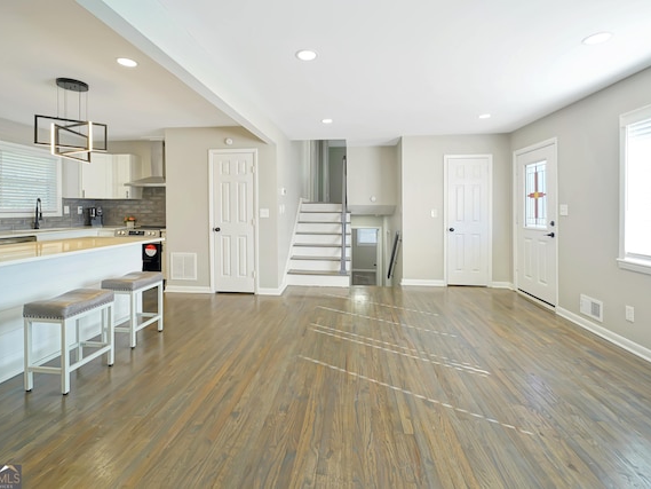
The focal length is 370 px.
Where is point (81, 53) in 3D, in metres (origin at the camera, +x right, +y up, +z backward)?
(-1.89, 1.48, -2.82)

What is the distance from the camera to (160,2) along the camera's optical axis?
2.15m

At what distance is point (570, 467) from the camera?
1738mm

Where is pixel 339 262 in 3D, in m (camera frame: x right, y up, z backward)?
(0.23, -0.31, -6.29)

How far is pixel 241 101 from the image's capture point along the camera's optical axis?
3.78 meters

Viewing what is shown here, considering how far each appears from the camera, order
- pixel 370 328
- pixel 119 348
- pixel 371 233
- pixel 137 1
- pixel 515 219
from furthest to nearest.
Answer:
pixel 371 233, pixel 515 219, pixel 370 328, pixel 119 348, pixel 137 1

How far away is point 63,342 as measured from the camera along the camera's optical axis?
2.31m

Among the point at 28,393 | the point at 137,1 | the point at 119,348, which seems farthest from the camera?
the point at 119,348

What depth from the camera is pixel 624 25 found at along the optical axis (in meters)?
2.49

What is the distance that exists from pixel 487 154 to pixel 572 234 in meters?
2.06

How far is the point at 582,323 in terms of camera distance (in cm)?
394

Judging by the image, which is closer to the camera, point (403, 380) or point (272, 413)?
point (272, 413)

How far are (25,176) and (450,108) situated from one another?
19.3 ft

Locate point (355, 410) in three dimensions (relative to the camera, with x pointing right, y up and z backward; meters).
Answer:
(0.17, -0.98, -2.21)

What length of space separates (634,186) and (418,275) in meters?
3.07

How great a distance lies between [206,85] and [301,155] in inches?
193

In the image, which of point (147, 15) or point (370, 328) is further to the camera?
point (370, 328)

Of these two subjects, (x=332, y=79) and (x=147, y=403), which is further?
(x=332, y=79)

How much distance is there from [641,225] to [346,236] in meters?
3.90

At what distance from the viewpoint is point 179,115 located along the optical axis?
462 cm

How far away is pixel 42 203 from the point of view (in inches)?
219

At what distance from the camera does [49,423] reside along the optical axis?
6.61ft

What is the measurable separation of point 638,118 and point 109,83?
4.70 meters
